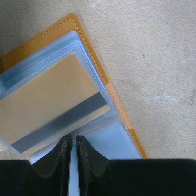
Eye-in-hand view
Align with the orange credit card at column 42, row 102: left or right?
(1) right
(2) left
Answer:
(2) left
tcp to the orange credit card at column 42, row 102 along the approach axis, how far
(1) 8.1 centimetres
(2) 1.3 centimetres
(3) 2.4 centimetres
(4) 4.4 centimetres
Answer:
(2) 1.3 centimetres
